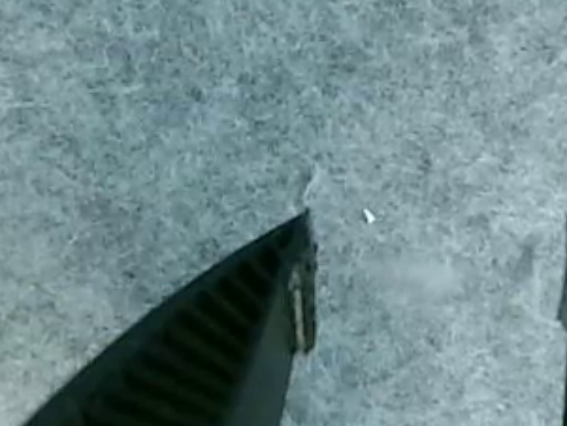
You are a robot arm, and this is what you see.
**Question:** Could you estimate how far the spot at pixel (372,29) is from the camera?
**Answer:** Around 16 centimetres

**Question:** What's the distance to the spot at pixel (375,51) from the camera position?
**Answer:** Around 16 centimetres

**Question:** Looking at this photo, what's the depth of the spot at pixel (479,172)?
**Answer:** Around 17 centimetres

**Question:** Camera distance of the spot at pixel (198,66)?
**Answer:** Around 17 centimetres

**Question:** What distance separates the spot at pixel (375,51) from the spot at pixel (198,66)?
**Answer:** Around 4 centimetres

**Question:** what depth is the spot at pixel (189,80) at
**Answer:** Around 17 centimetres

